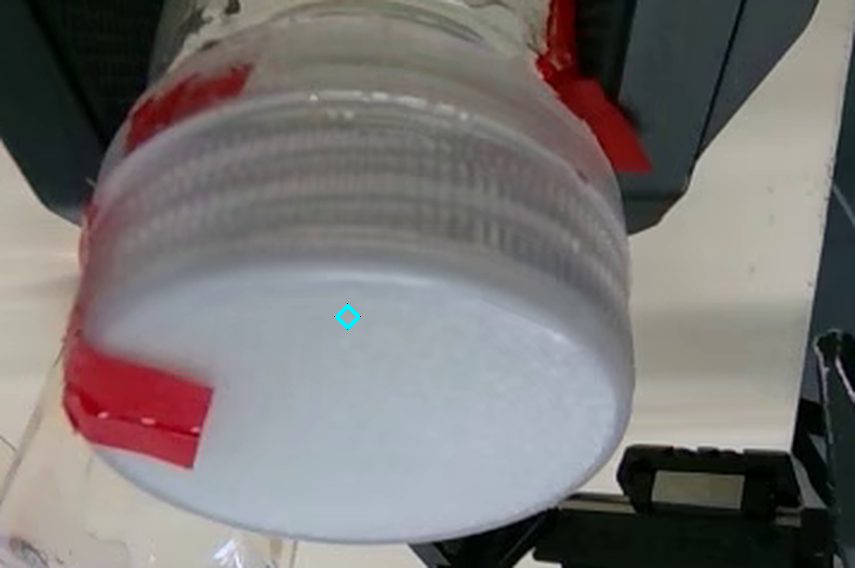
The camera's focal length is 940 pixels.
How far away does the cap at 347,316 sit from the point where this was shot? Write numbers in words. two inches
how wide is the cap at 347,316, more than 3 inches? no
